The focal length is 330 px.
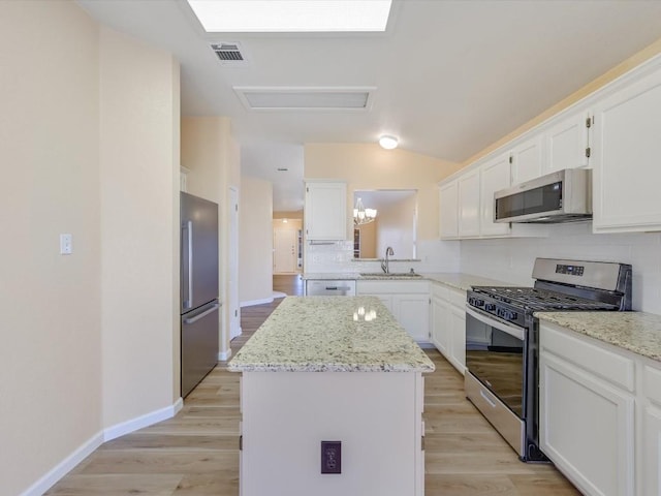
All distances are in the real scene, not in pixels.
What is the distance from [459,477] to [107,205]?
8.82ft

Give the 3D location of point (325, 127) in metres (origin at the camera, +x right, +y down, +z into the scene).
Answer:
(-0.05, -1.38, 3.74)

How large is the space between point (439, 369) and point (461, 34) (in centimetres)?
286

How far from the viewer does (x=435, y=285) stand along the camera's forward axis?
12.0 feet

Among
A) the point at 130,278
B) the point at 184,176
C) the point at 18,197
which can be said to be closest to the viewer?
the point at 18,197

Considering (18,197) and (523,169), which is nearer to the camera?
(18,197)

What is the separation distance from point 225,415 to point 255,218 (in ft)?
15.0

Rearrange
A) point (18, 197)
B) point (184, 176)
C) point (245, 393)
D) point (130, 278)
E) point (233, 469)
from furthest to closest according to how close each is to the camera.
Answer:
1. point (184, 176)
2. point (130, 278)
3. point (233, 469)
4. point (18, 197)
5. point (245, 393)

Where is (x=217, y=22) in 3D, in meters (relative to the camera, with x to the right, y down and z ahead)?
(-0.71, -1.41, 2.04)

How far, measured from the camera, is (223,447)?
6.73 feet

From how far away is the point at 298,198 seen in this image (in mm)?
8883

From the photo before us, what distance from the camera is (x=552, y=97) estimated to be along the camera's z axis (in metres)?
2.54

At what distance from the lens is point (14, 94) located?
156 cm

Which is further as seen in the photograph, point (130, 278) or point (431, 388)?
point (431, 388)

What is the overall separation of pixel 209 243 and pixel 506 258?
2.93m

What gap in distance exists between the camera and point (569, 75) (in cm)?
226

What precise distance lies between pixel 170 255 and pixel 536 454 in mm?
2638

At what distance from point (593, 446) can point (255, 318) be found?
15.5 feet

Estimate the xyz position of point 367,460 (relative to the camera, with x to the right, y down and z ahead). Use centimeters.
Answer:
(13, 76, 116)

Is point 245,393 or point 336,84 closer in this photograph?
point 245,393

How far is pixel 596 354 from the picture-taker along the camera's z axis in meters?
1.47

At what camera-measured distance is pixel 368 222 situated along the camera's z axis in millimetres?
4449

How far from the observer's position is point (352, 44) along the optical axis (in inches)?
87.2
